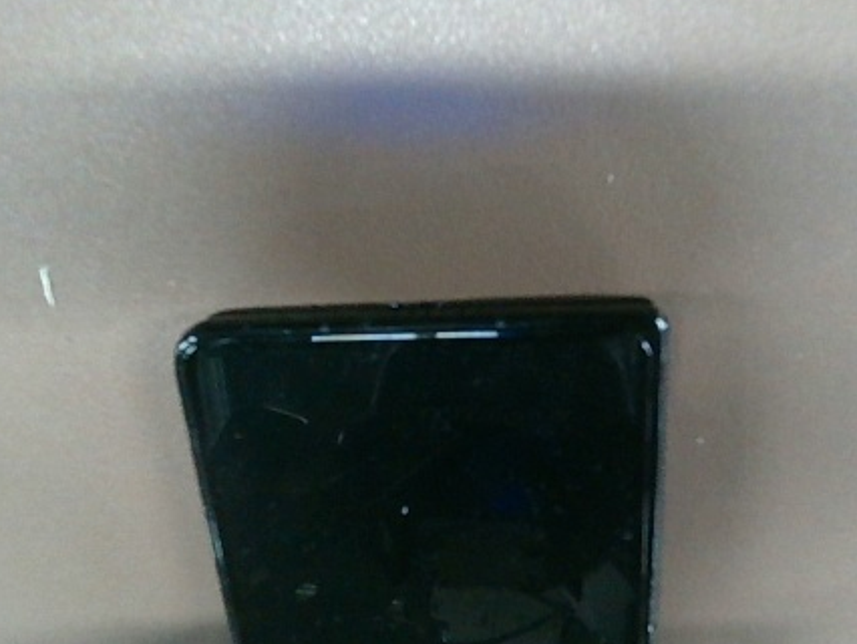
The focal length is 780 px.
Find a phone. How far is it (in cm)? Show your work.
Location: (427, 473)
Opposite edges: (226, 606), (652, 602)
Size in the image = √((652 - 226)² + (606 - 602)²) = 426 px
True size ≈ 7.0 cm
Depth = focal length × true size / size in the image = 780 × 7.0 / 426 = 12.8 cm
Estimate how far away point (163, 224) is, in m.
0.114
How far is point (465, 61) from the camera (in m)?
0.106
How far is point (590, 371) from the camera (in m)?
0.109
